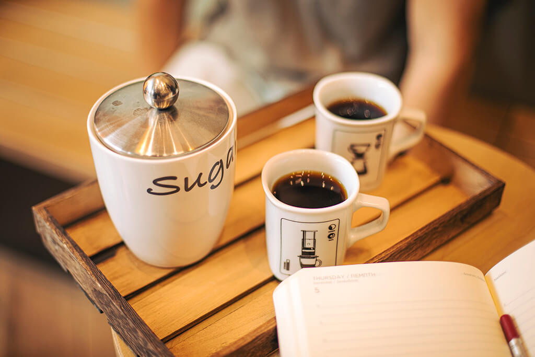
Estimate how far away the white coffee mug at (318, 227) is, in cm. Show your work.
Opposite edges: (283, 152), (283, 280)
Real span: about 13.3 cm
Apparent span = 280 - 152 = 128 px
Focal length: about 440 px
Depth = focal length * real span / apparent span = 440 * 13.3 / 128 = 45.7 cm
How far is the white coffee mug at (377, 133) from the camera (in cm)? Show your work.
Opposite edges: (318, 81), (396, 155)
Real span: about 14.0 cm
Apparent span = sqrt((396 - 318)^2 + (155 - 81)^2) = 108 px
Depth = focal length * real span / apparent span = 440 * 14.0 / 108 = 57.0 cm
